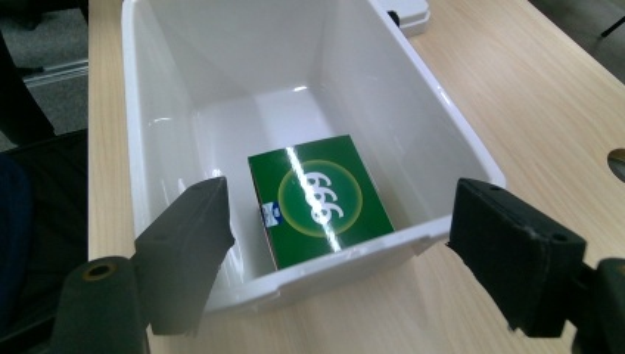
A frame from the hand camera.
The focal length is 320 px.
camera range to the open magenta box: Not visible
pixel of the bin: (184, 89)
